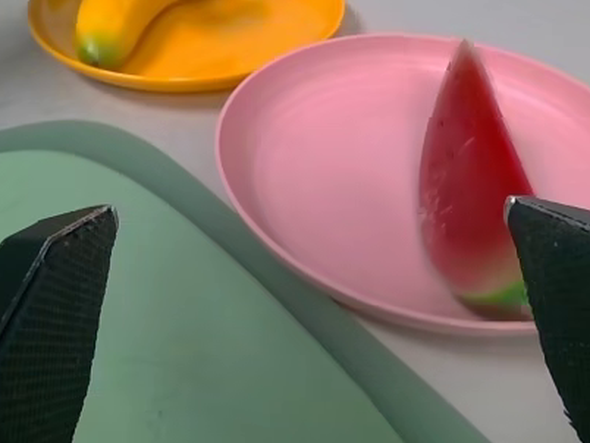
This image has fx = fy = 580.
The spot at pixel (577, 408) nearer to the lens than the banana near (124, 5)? yes
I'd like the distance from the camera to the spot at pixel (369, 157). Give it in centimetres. The depth is 28.9 centimetres.
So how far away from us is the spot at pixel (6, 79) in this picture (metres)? Around 0.329 metres.
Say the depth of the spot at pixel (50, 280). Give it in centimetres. Approximately 7.2 centimetres.
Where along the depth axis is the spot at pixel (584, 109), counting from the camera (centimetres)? Its depth is about 31.1 centimetres.
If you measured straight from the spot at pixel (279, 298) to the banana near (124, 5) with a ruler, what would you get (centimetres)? Just about 21.0 centimetres.
